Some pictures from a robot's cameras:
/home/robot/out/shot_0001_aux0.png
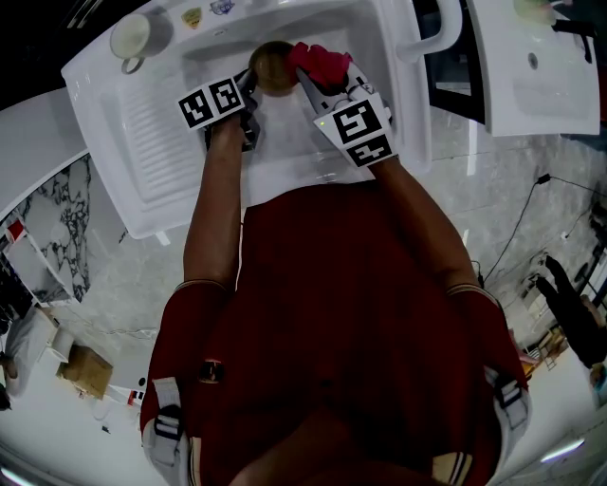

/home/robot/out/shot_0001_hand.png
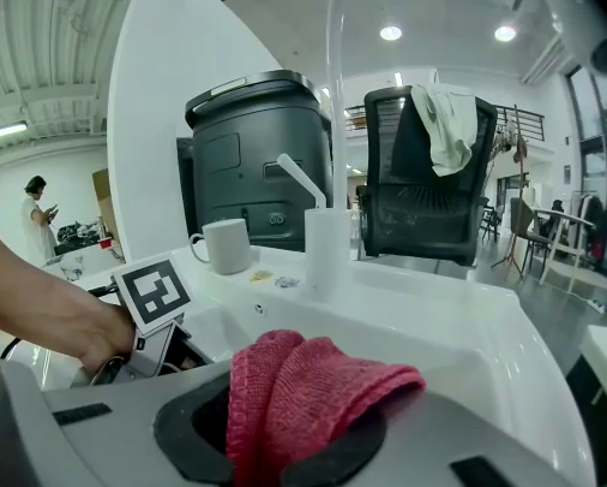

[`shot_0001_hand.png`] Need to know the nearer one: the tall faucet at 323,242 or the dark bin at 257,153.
That's the tall faucet.
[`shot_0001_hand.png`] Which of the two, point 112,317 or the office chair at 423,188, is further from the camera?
My answer is the office chair at 423,188.
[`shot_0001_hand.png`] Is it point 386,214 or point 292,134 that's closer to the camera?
point 292,134
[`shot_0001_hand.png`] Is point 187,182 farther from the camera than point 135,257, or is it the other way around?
That would be point 187,182.
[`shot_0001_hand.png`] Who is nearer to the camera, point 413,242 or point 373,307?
The nearer one is point 373,307.
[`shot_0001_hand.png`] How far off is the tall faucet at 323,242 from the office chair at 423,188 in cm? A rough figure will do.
Estimated: 66 cm.
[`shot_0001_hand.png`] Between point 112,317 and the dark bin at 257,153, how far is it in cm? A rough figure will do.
About 60 cm, straight-line.
